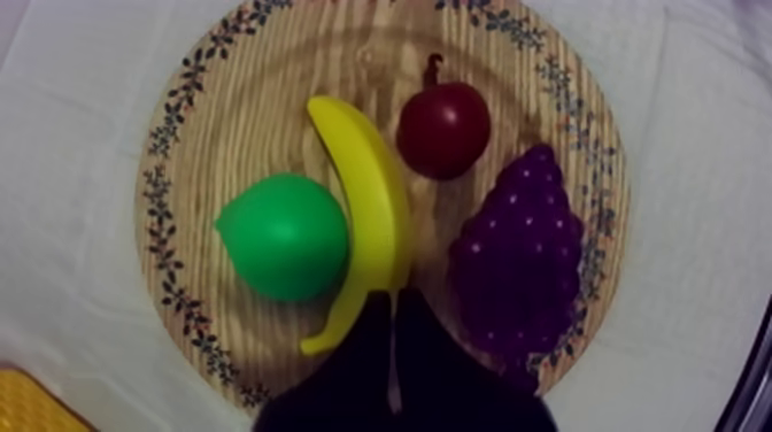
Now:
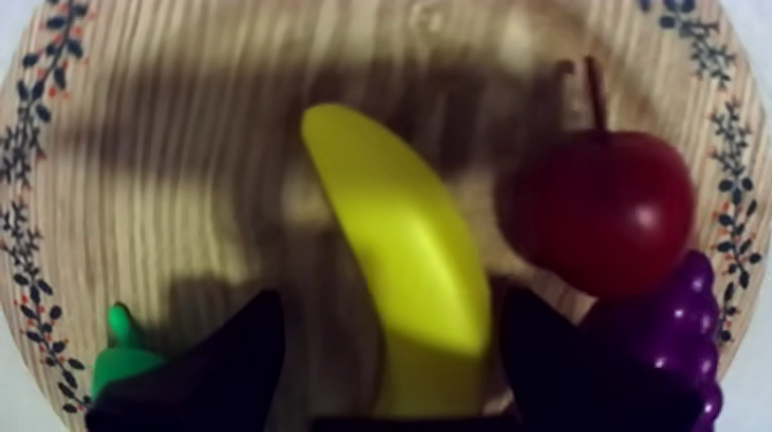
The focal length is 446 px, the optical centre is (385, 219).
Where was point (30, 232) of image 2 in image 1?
[164, 182]
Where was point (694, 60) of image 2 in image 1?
[514, 41]
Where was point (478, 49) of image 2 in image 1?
[390, 66]
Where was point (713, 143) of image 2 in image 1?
[542, 83]
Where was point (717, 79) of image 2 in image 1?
[534, 47]
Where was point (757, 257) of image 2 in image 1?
[612, 151]
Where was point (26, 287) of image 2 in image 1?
[155, 216]
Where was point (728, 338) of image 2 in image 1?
[613, 213]
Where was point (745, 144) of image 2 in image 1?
[568, 79]
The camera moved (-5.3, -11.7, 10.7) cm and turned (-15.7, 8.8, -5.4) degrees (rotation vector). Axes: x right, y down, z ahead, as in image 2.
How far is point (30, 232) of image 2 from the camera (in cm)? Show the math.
Same point in image 1: (164, 182)
Lens distortion: too large to triangulate
Depth ≈ 12.7 cm
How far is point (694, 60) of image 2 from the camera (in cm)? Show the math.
Same point in image 1: (514, 41)
Lens distortion: too large to triangulate
Depth ≈ 12.4 cm
